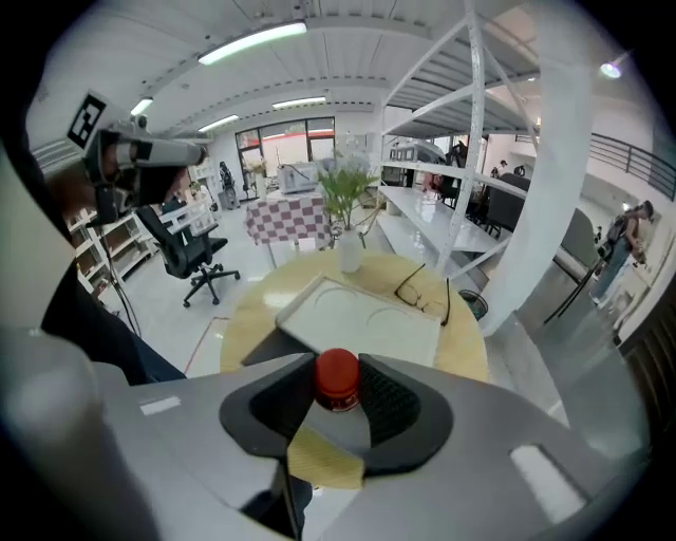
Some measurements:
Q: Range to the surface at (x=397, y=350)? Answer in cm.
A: 20.4 centimeters
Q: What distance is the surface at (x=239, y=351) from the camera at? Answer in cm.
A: 27.9 centimeters
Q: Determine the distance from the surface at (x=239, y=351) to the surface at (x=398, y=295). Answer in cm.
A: 38.5 centimeters
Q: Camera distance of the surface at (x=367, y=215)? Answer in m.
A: 3.154 meters
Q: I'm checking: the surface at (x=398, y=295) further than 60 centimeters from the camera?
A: no
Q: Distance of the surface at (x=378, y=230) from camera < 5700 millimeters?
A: yes
